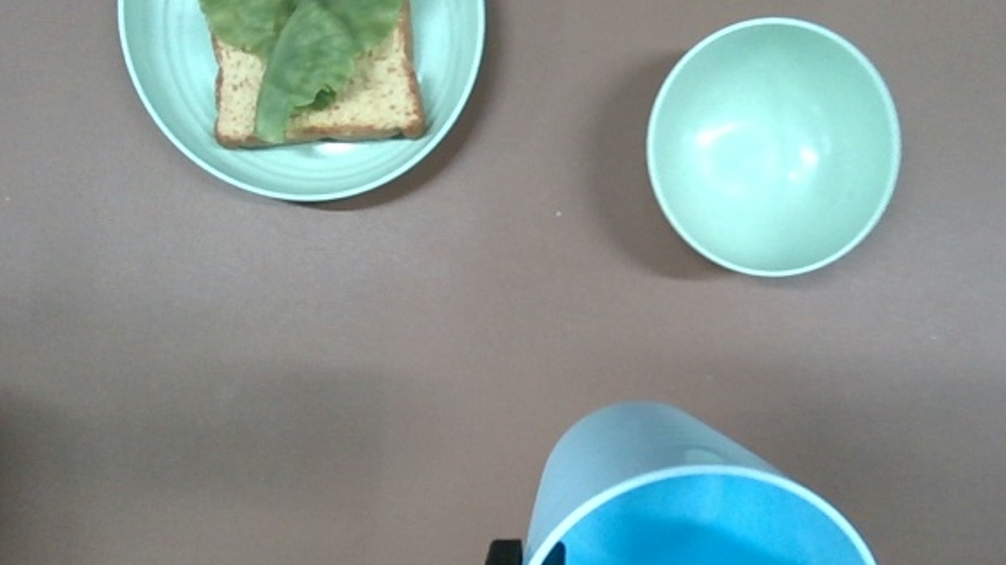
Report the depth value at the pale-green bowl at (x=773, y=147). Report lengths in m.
The pale-green bowl at (x=773, y=147) sits about 0.403 m away.

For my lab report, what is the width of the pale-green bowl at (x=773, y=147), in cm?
13.5 cm

